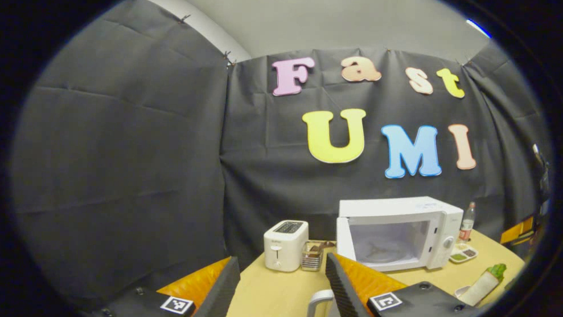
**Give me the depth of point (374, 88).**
0.938 m

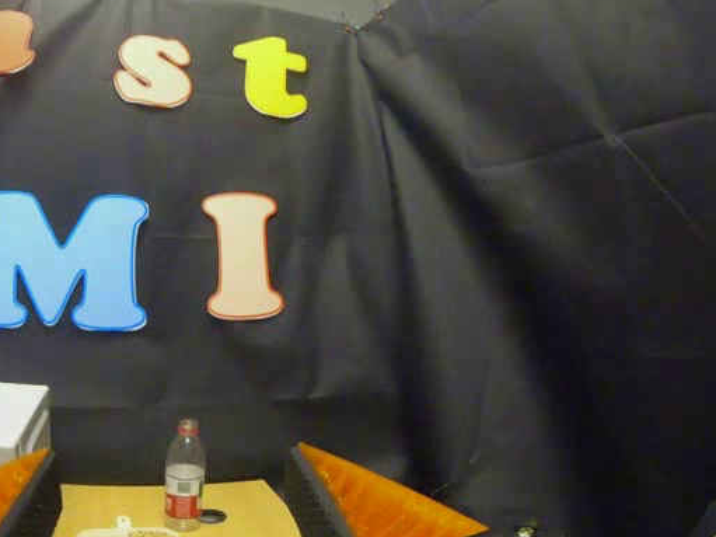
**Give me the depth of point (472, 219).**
0.922 m

